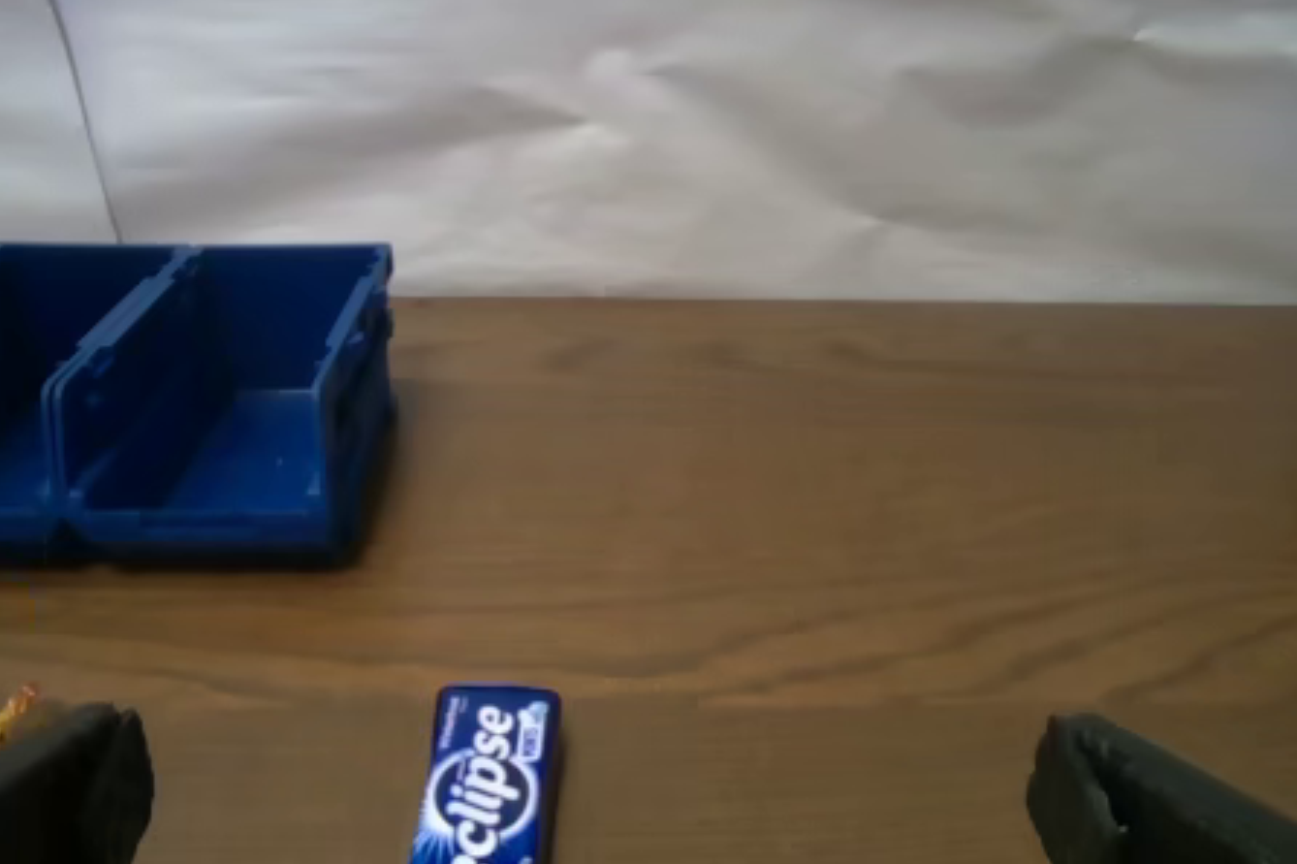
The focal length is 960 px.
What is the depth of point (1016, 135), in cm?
55.2
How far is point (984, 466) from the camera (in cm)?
44.9
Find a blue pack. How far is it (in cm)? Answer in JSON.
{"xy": [475, 818], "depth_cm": 25.1}
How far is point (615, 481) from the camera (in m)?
0.433
